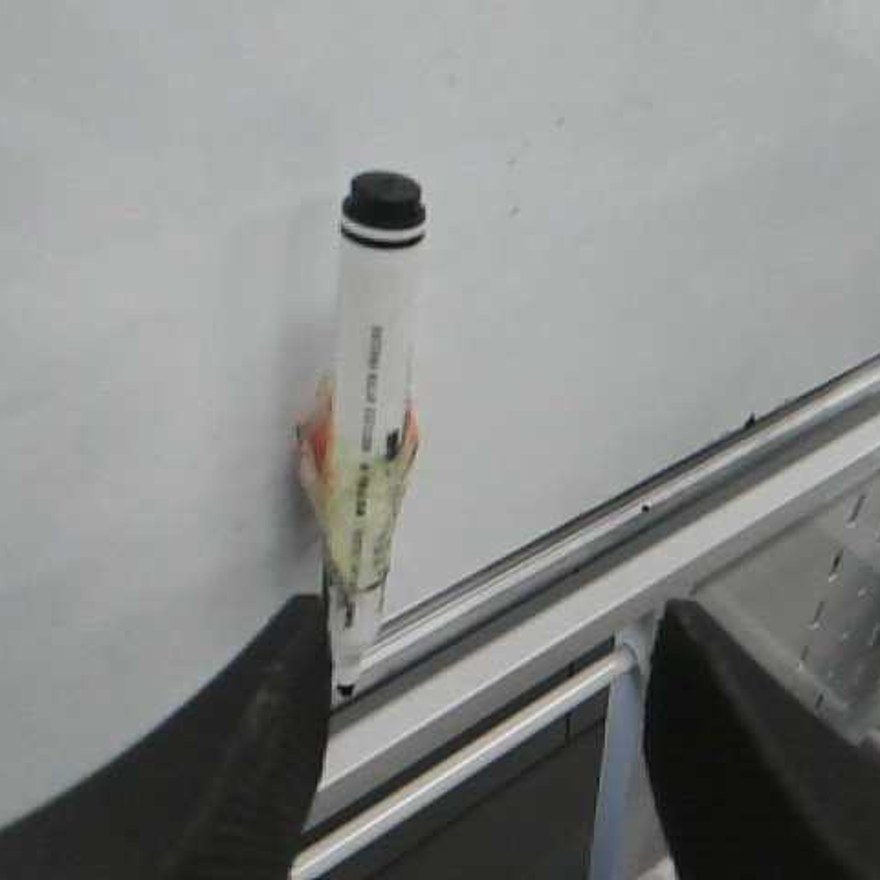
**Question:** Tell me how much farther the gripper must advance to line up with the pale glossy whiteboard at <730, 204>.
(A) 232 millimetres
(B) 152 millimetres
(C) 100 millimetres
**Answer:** B

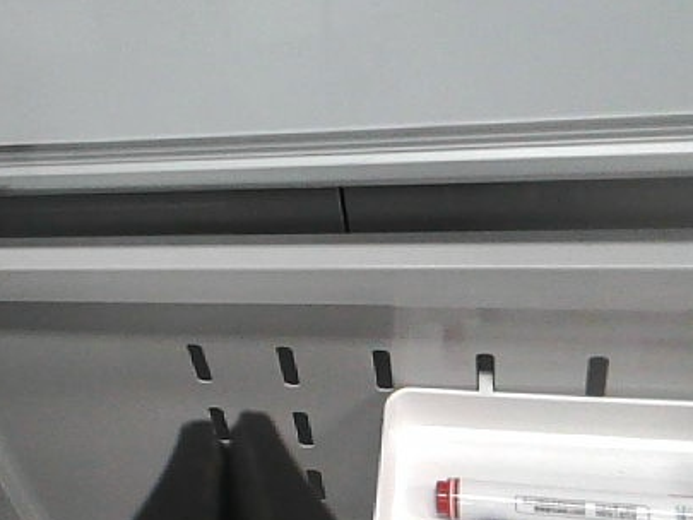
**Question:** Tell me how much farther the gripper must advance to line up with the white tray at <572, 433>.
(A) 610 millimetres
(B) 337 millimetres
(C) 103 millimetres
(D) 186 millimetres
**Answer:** D

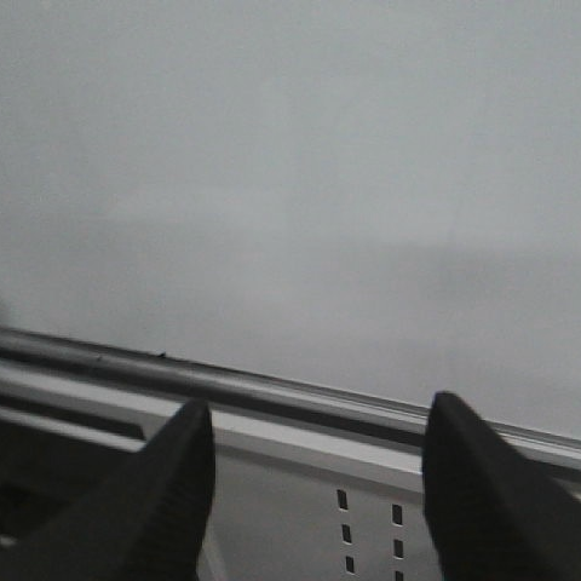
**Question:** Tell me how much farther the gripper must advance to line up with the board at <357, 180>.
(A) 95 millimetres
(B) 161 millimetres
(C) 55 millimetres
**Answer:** B

